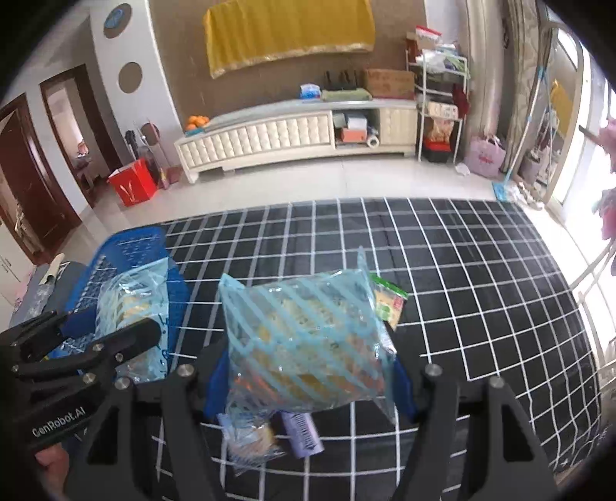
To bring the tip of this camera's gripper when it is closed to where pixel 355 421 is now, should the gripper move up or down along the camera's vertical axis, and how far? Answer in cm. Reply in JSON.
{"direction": "down", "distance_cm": 14.2}

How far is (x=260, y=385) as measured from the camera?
8.2 cm

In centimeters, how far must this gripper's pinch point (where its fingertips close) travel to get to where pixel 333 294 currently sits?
4.7

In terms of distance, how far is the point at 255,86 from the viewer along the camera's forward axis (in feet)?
4.47

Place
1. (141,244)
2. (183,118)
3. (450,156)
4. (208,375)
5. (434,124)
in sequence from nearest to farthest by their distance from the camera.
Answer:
(208,375) < (141,244) < (434,124) < (450,156) < (183,118)

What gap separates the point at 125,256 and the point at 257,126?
131.5 centimetres

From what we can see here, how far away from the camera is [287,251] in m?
0.40

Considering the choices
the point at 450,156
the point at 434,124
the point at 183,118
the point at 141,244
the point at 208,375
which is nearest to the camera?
the point at 208,375

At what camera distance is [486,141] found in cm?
108.7

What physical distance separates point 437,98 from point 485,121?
1.376 ft

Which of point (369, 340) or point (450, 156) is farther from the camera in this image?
point (450, 156)

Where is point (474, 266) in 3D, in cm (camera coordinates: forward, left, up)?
(32.4, -27.6, -0.8)

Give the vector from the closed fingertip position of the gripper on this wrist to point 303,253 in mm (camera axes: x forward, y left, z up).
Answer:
(264, 10, 49)

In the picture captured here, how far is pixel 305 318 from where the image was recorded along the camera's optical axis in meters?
0.09

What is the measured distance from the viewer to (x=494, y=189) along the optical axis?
1.14 meters

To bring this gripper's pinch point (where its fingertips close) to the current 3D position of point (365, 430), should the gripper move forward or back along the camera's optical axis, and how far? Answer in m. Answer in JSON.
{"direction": "forward", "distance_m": 0.078}

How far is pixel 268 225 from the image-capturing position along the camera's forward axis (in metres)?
0.46

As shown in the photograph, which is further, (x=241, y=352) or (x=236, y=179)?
(x=236, y=179)

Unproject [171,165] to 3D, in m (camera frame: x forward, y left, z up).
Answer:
(1.802, 1.284, 0.892)

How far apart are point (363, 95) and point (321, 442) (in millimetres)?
1611

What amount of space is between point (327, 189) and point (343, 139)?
0.45 metres

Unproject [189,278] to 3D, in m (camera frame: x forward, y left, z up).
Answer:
(0.390, 0.216, -0.030)

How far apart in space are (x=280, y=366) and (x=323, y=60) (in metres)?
1.84

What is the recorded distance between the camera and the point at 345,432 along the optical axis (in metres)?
0.21

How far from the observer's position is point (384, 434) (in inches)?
7.85

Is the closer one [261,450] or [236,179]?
[261,450]

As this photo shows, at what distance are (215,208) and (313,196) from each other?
23.39 inches
